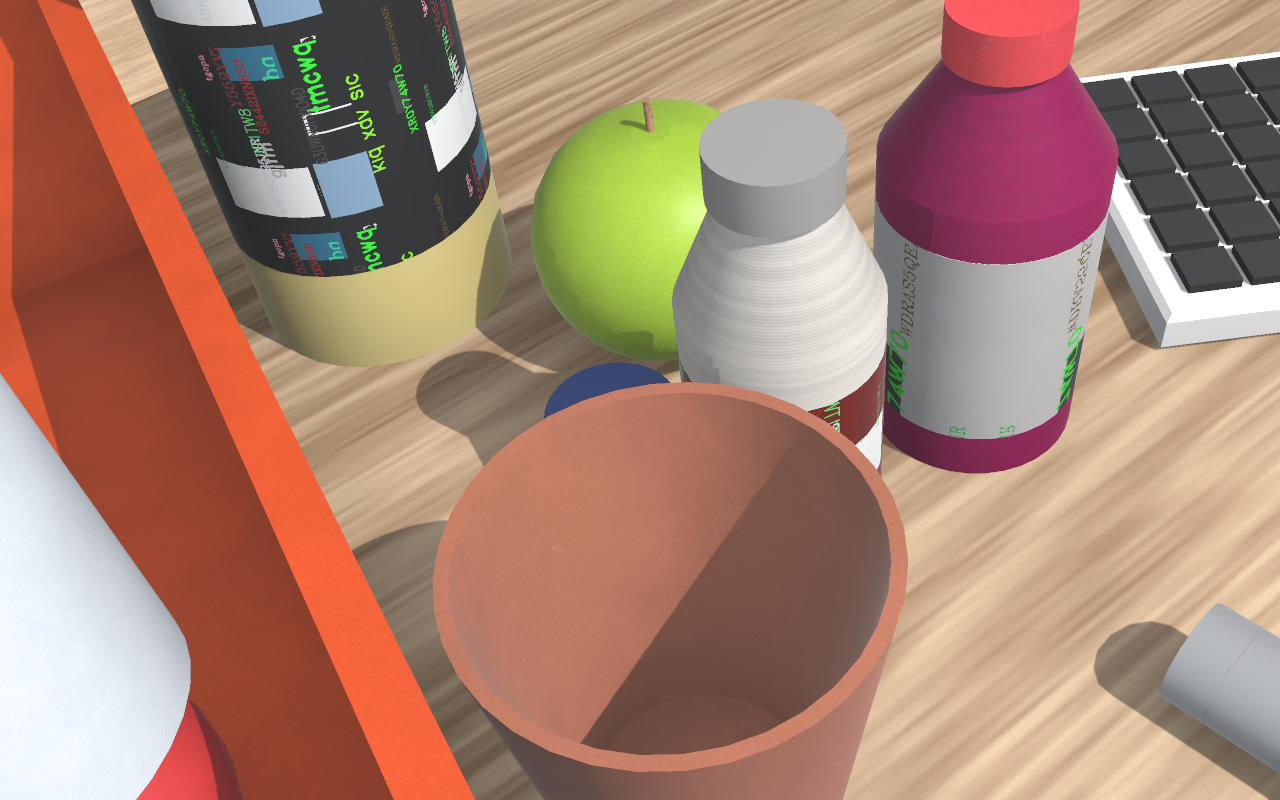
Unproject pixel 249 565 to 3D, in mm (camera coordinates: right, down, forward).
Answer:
(-113, 48, 376)

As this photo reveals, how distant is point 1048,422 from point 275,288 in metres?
0.241

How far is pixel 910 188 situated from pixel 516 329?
16.4 centimetres

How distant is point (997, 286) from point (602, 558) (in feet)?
0.393

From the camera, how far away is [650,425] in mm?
273

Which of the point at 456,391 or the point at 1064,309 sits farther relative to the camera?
the point at 456,391

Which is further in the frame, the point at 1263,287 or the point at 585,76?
the point at 585,76

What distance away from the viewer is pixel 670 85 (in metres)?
0.527

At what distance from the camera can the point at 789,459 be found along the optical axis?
10.53 inches

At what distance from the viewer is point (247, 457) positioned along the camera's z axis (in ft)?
0.799

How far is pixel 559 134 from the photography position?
0.512m

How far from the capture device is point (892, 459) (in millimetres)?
381

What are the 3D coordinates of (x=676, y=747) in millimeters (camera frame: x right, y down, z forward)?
(9, 86, 321)

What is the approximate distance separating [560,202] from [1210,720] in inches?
8.58

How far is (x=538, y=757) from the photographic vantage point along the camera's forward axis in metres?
0.223

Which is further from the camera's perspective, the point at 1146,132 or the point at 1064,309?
the point at 1146,132

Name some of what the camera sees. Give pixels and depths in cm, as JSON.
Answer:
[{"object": "cup", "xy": [675, 597], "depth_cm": 30.7}]

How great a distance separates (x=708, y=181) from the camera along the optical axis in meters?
0.264
